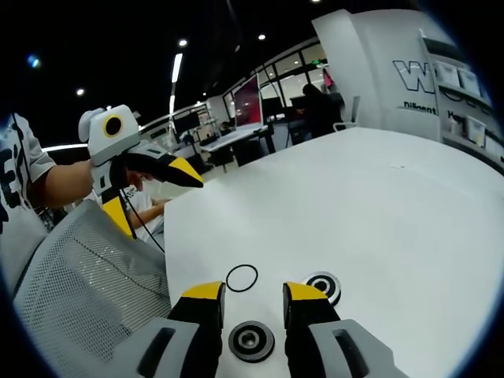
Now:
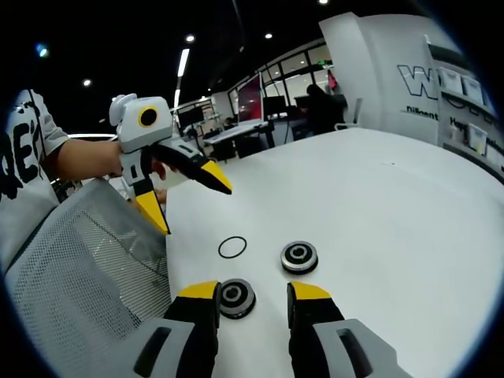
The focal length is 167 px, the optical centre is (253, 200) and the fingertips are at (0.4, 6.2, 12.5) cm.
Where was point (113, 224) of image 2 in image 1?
[108, 249]
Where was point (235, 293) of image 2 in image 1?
[252, 340]
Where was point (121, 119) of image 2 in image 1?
[89, 132]
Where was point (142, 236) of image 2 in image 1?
[139, 260]
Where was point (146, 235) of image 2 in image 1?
[144, 258]
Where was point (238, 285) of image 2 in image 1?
[254, 329]
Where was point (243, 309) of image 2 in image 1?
[261, 356]
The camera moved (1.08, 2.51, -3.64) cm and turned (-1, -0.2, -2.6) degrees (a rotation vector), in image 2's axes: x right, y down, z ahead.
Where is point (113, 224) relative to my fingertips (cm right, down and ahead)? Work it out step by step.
Match in image 1: (108, 249)
Lens distortion: too large to triangulate
Depth by eye ≈ 21.3 cm
Right of the camera ≈ -24.3 cm
Down from the camera ≈ 4.2 cm
Offset = (right, down, depth) − fingertips = (-24.3, 4.2, 21.3) − (0.4, 6.2, 12.5) = (-24.7, -2.0, 8.8) cm
Would the fingertips close on that exact spot? no
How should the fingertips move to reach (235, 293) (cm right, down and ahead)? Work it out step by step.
Match in image 1: (252, 340)
Lens distortion: too large to triangulate
Depth by eye ≈ 14.7 cm
Right of the camera ≈ -1.9 cm
Down from the camera ≈ 9.3 cm
Offset = (right, down, depth) − fingertips = (-1.9, 9.3, 14.7) − (0.4, 6.2, 12.5) = (-2.3, 3.1, 2.2) cm
Would the fingertips close on that exact spot? no
